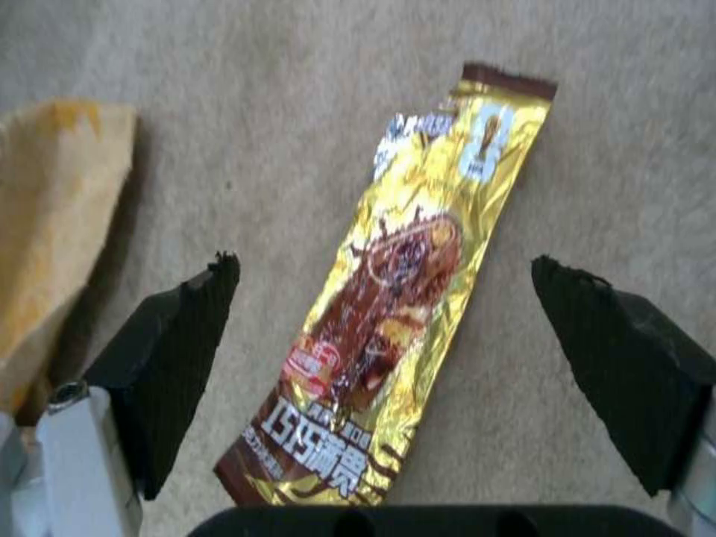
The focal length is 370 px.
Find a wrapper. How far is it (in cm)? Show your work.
Position in the image: (329, 437)
Edges: (335, 263), (457, 325)
Size in pixels = √((457 - 335)² + (325 - 263)²) = 137 px
Physical size ≈ 7.2 cm
Distance from the camera = focal length · physical size / size in pixels = 370 · 7.2 / 137 = 19.4 cm
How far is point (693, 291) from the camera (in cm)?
17.8
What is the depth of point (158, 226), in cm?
25.8
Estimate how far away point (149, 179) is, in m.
0.27
